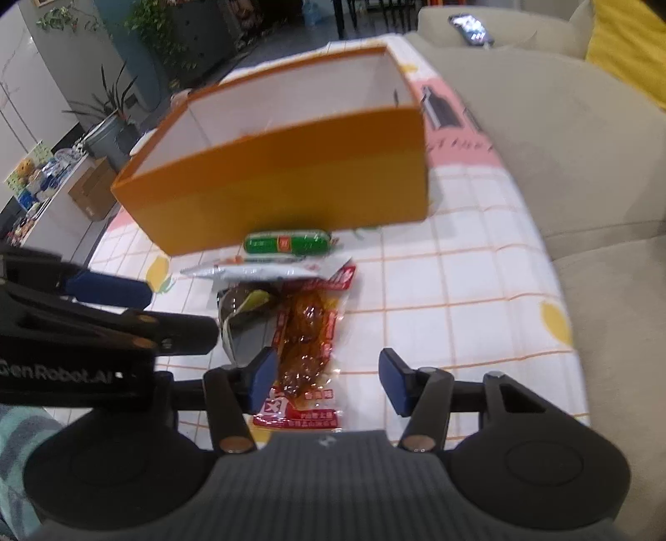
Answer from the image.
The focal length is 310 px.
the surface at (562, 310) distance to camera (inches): 7.8
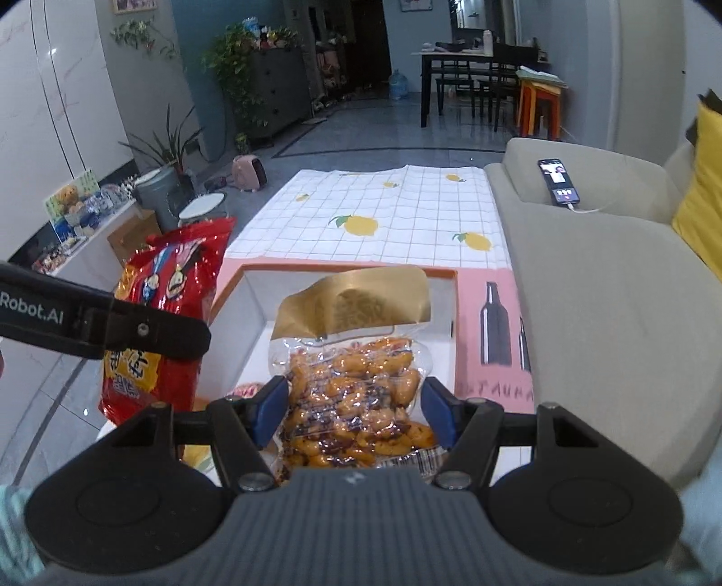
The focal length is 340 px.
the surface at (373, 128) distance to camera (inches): 115.3
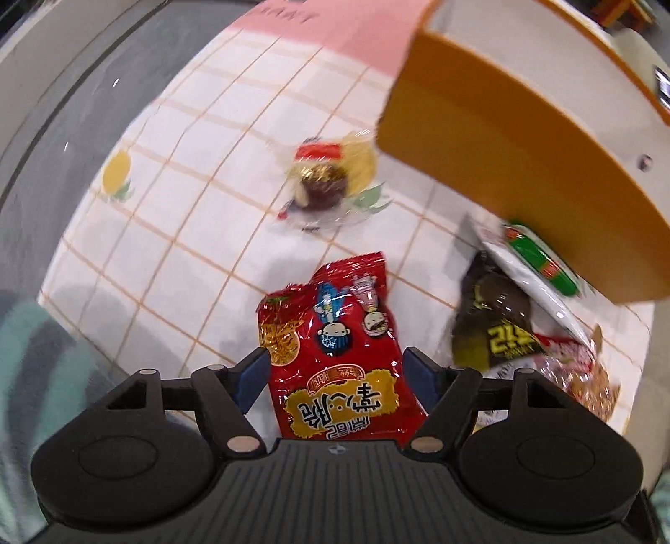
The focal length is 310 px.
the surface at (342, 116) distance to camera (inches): 8.7
